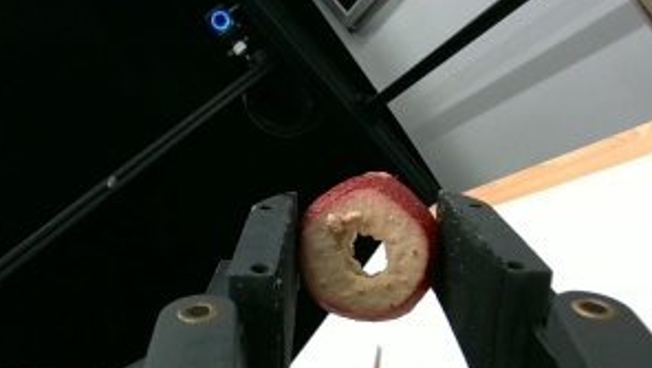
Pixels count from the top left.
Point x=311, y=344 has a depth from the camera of 0.54 m.
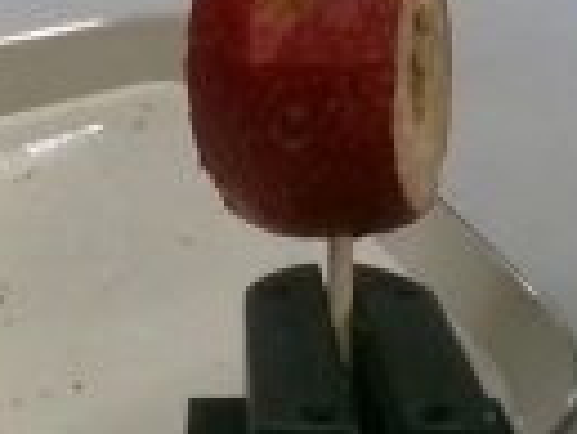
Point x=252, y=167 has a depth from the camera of 0.08 m.
